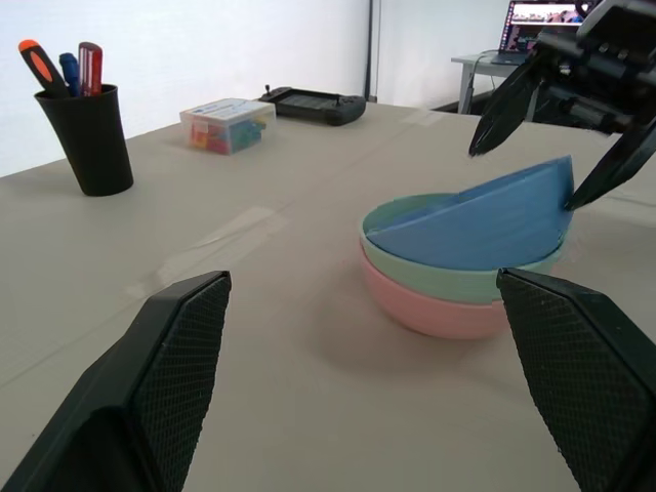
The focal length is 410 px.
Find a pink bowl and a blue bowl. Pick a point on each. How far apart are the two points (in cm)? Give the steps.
Pink bowl: pixel (432, 317), depth ~ 25.6 cm
Blue bowl: pixel (508, 220), depth ~ 23.6 cm
Difference in the image plane ~ 7.2 cm
Depth difference = 25.6 - 23.6 = 2.0 cm
Distance = sqrt(difference in the image plane**2 + depth difference**2) = sqrt(7.2**2 + 2.0**2) = 7.5 cm
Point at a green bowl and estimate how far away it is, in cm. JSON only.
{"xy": [458, 286], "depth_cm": 23.5}
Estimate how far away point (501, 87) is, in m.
0.267
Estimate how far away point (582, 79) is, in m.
0.241
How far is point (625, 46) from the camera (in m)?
0.220
